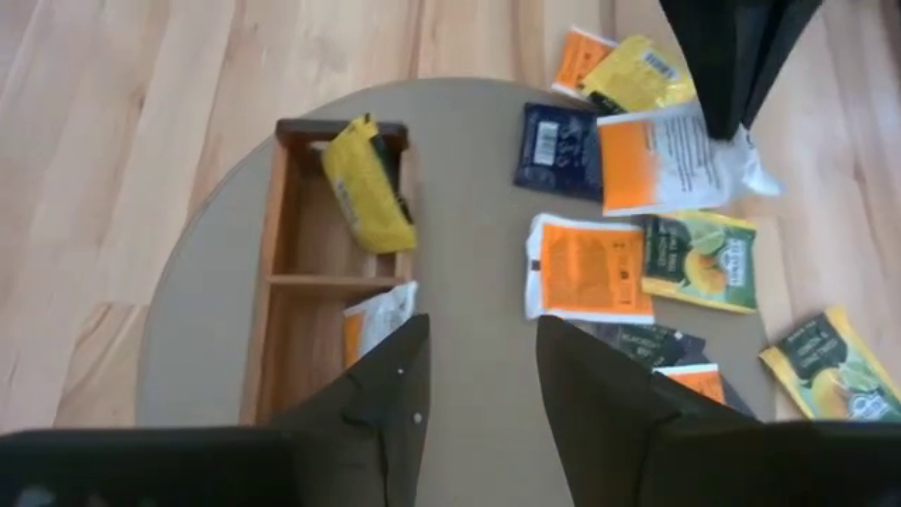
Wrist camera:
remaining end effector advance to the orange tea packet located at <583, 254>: 17 cm.
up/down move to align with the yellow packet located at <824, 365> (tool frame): Down 10 cm.
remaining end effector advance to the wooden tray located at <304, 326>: 13 cm.
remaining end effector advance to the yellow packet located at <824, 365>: 14 cm.
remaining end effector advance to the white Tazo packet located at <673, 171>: 12 cm.
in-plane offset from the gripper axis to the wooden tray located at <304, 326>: Left 9 cm, down 7 cm.
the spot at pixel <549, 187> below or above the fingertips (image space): Above.
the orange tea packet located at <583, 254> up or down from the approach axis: Down.
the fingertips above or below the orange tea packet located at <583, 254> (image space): Below.
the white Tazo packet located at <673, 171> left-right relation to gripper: Right.
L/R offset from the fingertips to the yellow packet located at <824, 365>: Right 22 cm.
